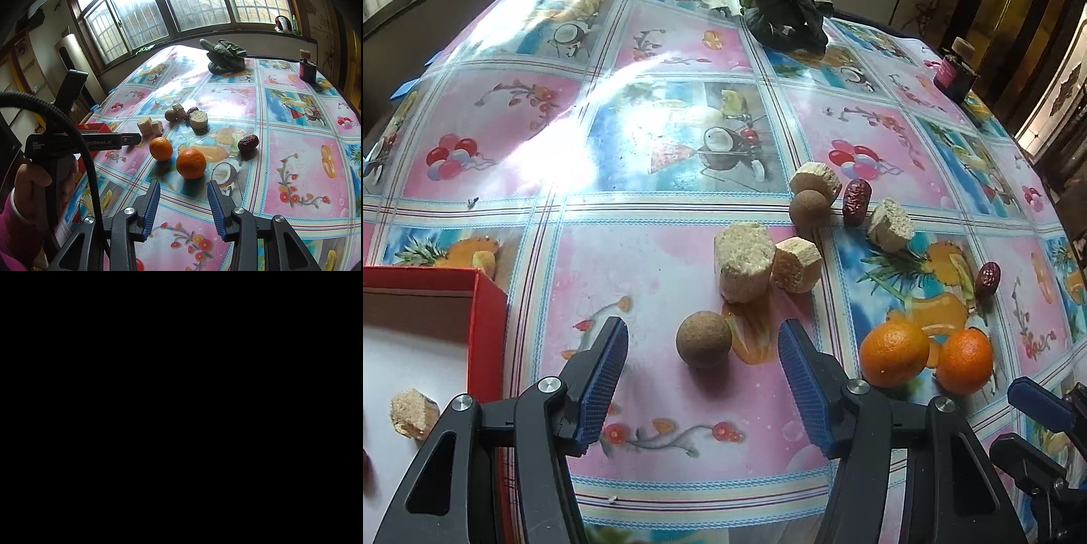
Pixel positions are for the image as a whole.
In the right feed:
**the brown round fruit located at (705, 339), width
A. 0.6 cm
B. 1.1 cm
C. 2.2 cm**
C

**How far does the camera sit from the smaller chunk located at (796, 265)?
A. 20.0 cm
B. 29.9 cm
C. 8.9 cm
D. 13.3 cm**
D

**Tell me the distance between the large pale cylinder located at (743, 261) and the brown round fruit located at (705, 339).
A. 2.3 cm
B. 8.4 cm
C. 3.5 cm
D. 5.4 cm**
C

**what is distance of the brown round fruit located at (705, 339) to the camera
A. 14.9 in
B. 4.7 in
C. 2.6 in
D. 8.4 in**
B

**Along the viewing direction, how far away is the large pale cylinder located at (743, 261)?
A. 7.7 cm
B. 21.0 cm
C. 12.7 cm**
C

